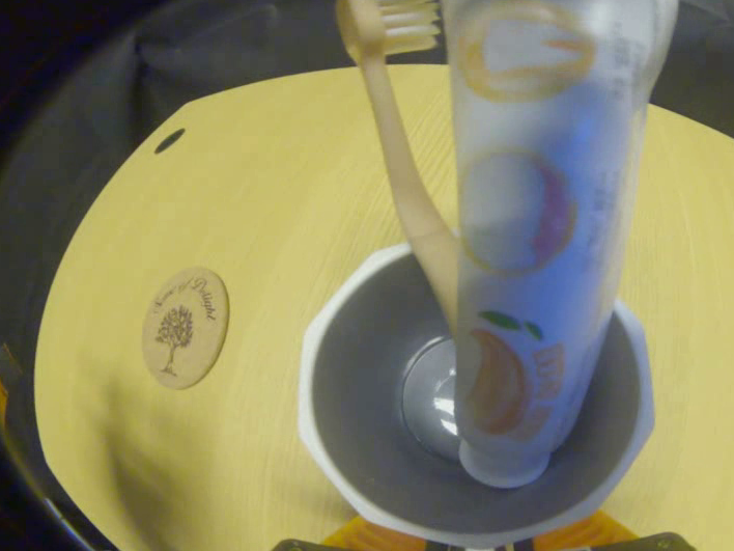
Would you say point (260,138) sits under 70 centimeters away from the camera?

yes

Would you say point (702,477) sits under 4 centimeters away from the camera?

no

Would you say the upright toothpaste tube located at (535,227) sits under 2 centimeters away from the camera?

no

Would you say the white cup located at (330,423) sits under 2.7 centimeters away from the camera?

no

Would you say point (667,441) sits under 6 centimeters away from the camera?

no

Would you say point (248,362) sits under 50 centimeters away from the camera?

yes

